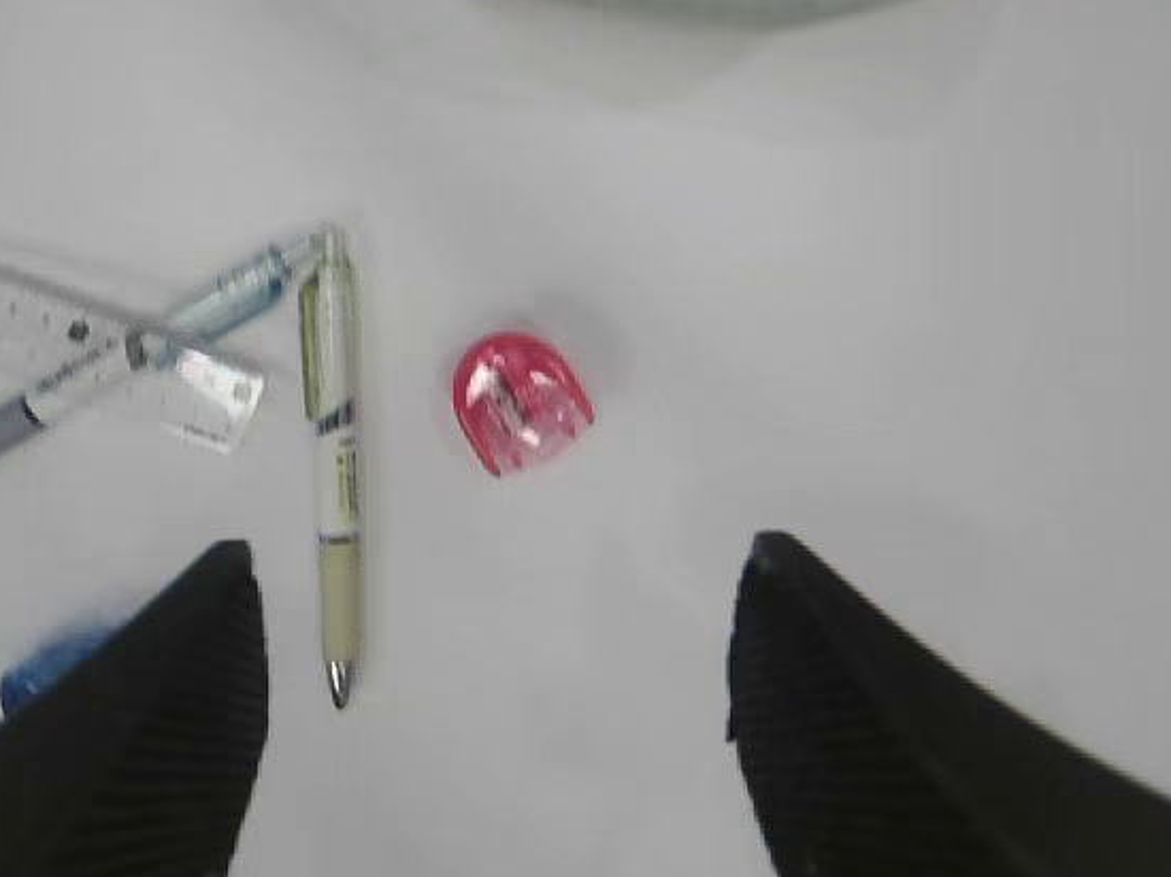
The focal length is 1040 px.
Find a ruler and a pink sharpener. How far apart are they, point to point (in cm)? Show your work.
Ruler: pixel (22, 324), depth ≈ 30.6 cm
Pink sharpener: pixel (522, 403), depth ≈ 30.5 cm
Offset across the image ≈ 14.7 cm
Depth offset = 30.6 - 30.5 = 0.1 cm
Distance = √(offset across the image² + depth offset²) = √(14.7² + 0.1²) = 14.7 cm
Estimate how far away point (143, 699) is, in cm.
8.3
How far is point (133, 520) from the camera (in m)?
0.316
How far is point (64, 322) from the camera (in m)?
0.305
